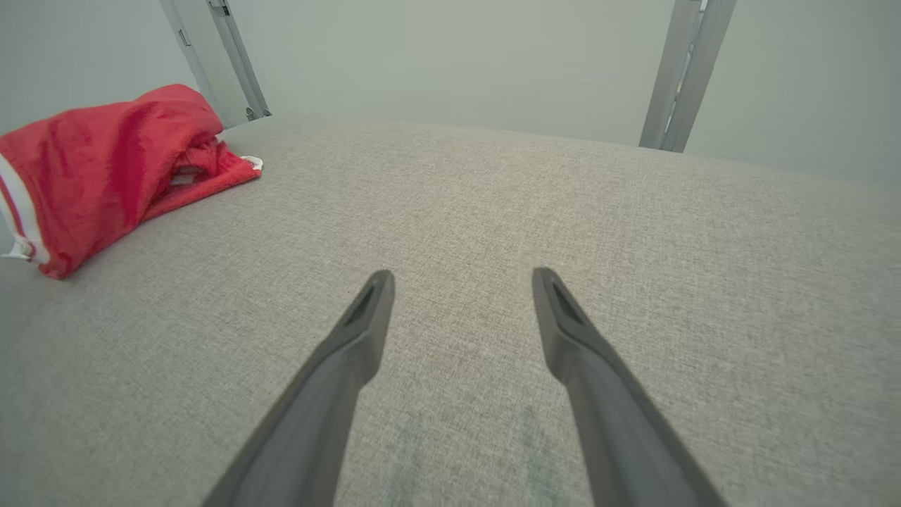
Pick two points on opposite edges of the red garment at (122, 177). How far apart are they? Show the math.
Physical span ≈ 10.3 cm
Endpoints: (86, 107), (145, 220)
Span in the image = √((145 − 86)² + (220 − 107)²) = 127 px
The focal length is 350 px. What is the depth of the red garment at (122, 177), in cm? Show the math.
Depth = focal length × physical span / span in the image = 350 × 10.3 / 127 = 28.4 cm
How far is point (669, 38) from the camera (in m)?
0.512
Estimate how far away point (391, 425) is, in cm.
15.2
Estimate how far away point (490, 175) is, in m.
0.303
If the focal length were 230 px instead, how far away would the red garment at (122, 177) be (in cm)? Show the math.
Depth = focal length × physical span / span in the image = 230 × 10.3 / 127 = 18.7 cm
